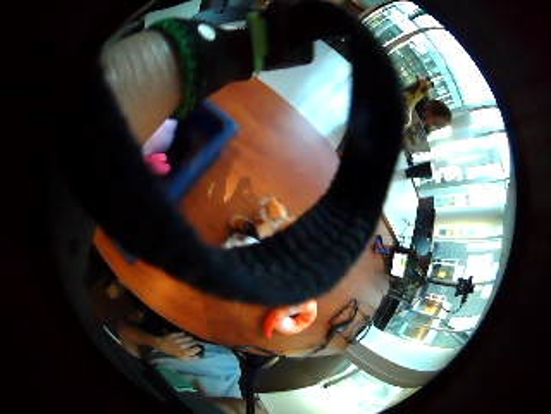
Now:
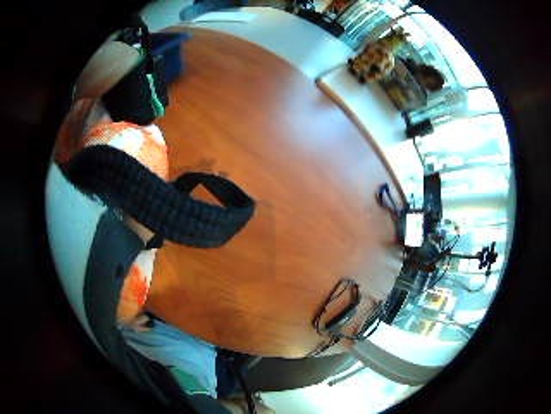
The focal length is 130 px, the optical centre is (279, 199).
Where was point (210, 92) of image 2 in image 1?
[249, 175]
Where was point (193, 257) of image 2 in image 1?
[250, 308]
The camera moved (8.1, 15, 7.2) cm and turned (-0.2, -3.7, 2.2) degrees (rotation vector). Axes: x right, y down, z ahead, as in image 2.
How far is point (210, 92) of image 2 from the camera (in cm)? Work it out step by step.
Same point in image 1: (249, 175)
Lens distortion: too large to triangulate
Depth by eye ~ 17.3 cm
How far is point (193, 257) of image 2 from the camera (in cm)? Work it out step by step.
Same point in image 1: (250, 308)
Lens distortion: too large to triangulate
Depth by eye ~ 14.9 cm
